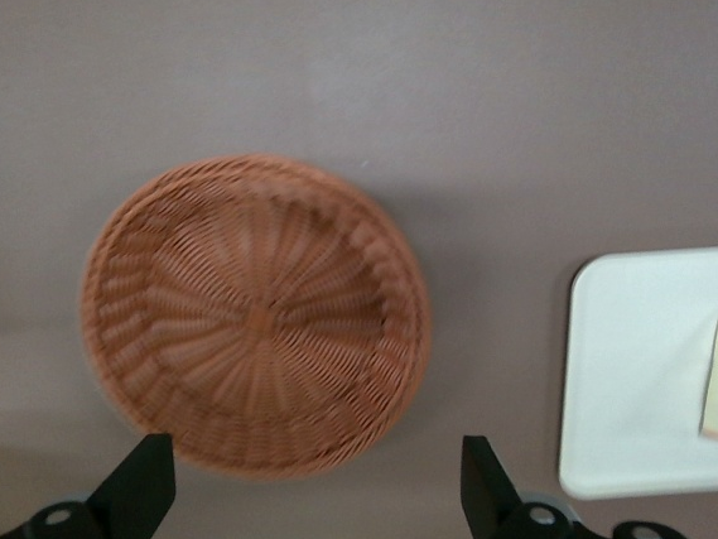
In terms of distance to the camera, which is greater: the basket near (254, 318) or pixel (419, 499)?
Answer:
Pixel (419, 499)
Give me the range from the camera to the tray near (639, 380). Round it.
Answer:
49cm
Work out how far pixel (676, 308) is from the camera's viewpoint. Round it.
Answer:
47cm
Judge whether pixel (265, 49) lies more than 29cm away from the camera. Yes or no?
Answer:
Yes
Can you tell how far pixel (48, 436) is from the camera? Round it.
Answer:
50cm
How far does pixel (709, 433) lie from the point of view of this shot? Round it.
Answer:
50cm
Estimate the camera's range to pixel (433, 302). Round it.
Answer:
46cm
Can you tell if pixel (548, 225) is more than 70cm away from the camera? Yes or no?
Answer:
No
